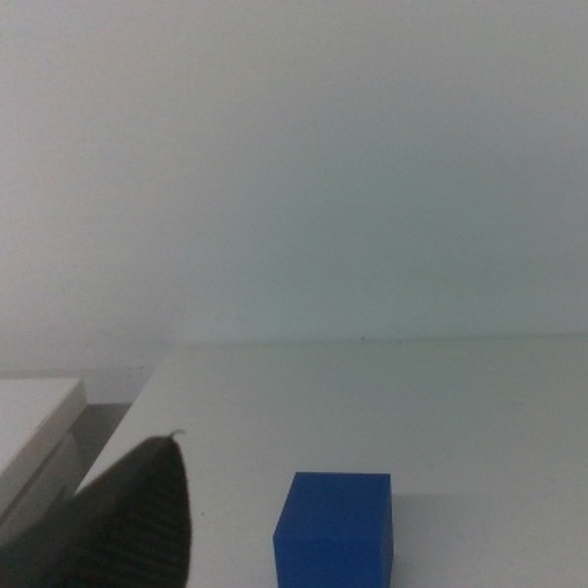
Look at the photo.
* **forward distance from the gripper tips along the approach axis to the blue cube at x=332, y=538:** 16.9 centimetres
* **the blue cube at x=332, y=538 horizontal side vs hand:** left
